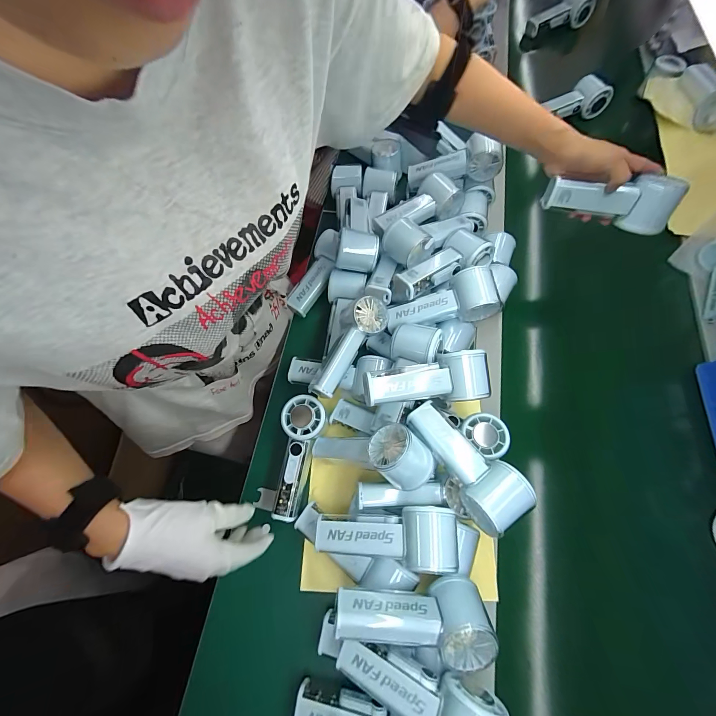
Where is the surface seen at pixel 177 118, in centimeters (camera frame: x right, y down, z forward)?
(-9.9, -13.2, 18.1)

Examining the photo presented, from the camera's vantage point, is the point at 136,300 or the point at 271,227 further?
the point at 271,227

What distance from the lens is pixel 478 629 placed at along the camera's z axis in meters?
0.311

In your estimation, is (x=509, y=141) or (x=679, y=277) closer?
(x=509, y=141)

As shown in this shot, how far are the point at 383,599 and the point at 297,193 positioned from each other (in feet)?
1.252

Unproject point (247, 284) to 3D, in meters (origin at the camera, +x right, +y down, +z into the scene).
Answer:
(-0.081, -0.054, 0.243)

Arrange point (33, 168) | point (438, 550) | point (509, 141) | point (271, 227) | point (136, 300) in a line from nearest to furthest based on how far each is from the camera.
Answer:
point (33, 168) → point (136, 300) → point (271, 227) → point (438, 550) → point (509, 141)

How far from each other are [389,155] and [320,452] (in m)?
0.540

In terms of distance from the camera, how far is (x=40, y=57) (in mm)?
129

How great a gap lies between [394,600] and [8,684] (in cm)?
47.1

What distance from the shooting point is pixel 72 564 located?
747 millimetres

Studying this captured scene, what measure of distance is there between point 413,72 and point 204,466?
108.2 centimetres

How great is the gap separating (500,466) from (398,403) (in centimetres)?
13.3

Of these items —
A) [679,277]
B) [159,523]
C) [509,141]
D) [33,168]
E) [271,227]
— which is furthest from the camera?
[679,277]

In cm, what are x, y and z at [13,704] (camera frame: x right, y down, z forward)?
(-39.6, 39.9, 37.9)

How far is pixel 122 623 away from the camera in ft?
1.604

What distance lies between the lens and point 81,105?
0.138 m

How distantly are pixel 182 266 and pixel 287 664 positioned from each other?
1.513 ft

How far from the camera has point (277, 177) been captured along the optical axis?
22.6 centimetres

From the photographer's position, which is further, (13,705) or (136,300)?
(13,705)

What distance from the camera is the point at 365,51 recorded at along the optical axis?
0.894ft

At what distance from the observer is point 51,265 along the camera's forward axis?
0.158 m

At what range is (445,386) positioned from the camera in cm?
39.1
